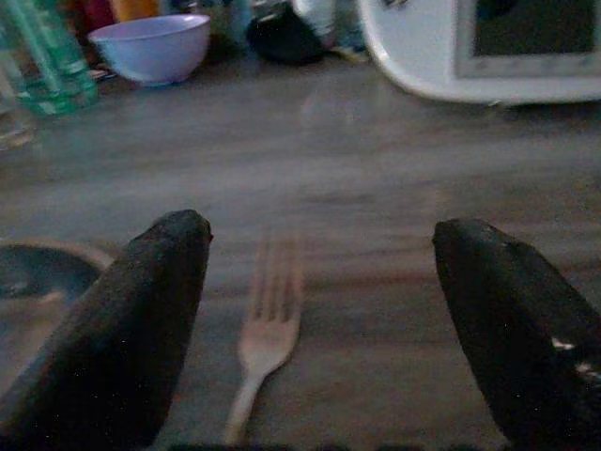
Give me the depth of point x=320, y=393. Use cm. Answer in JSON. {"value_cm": 13}
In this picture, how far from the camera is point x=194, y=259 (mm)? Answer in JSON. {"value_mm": 90}
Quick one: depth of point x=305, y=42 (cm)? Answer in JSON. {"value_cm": 46}
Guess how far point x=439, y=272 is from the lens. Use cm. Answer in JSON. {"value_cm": 10}
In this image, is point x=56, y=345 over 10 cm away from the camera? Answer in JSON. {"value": false}
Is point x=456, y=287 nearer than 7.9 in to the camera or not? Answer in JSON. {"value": true}
